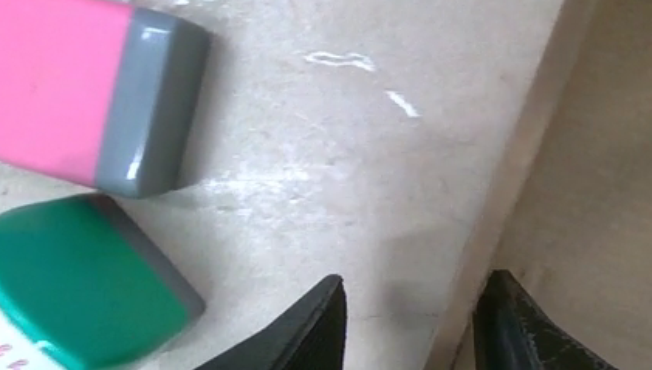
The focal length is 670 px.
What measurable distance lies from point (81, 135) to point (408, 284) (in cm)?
8.4

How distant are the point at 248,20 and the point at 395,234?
0.216 feet

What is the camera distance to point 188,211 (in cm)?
18.1

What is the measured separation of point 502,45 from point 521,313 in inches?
3.08

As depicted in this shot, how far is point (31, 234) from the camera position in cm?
15.0

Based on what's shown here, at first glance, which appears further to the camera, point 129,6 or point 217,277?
point 217,277

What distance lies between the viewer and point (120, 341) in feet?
0.486

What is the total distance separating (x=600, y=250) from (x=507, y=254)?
0.93 inches

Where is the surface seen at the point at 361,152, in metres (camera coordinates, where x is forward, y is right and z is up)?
(0.172, 0.009, 0.008)

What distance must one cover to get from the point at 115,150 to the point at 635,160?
0.404ft

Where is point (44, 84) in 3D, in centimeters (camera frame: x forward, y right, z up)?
(16.2, -6.2, 2.3)

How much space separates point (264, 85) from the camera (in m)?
0.175

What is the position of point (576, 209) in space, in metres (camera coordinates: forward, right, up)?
(0.159, 0.063, -0.006)

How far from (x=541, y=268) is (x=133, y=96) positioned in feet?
0.343

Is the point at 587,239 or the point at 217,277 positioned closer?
the point at 587,239

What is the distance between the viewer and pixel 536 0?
0.525 feet

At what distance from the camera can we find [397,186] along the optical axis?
0.560 ft

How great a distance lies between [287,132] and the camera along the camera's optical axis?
6.88 inches

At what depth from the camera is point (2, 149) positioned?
6.54 inches

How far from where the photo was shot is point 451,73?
0.543ft
